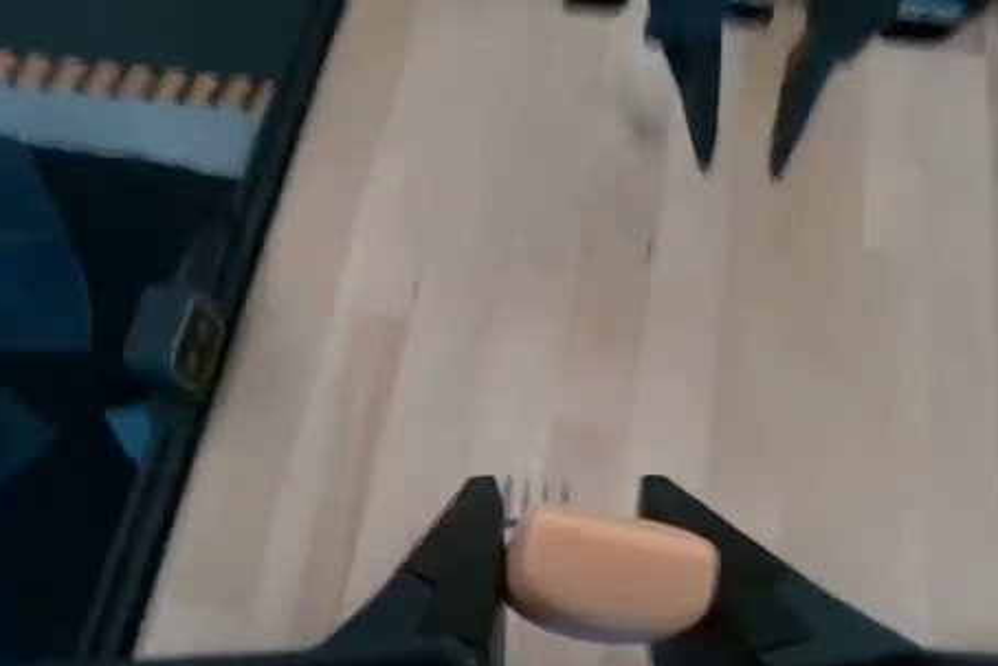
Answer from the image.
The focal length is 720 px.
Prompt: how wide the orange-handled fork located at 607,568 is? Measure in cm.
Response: 1.2cm

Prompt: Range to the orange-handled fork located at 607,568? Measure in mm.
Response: 71mm

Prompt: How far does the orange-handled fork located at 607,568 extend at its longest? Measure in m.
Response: 0.021m

